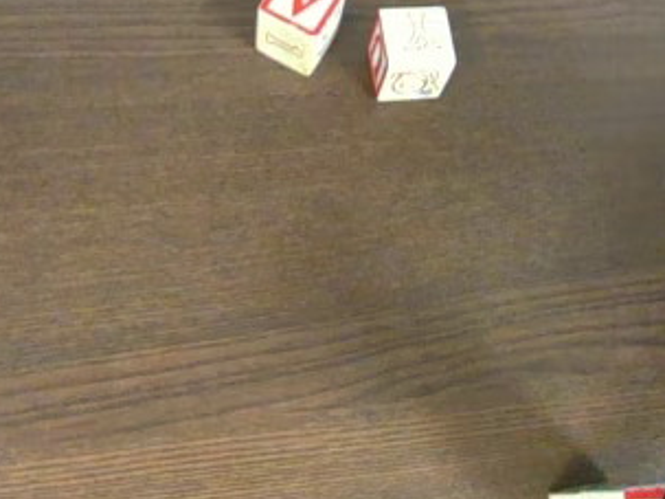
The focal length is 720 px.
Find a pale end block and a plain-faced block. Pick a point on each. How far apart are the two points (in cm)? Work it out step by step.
Pale end block: pixel (409, 42), depth ≈ 31.2 cm
Plain-faced block: pixel (301, 5), depth ≈ 31.2 cm
Gap in the image plane ≈ 5.0 cm
Depth gap = 31.2 - 31.2 = 0.0 cm
Distance = √(gap in the image plane² + depth gap²) = √(5.0² + 0.0²) = 5.0 cm
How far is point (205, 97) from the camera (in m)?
0.330
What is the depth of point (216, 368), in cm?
29.5
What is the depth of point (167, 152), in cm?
32.0
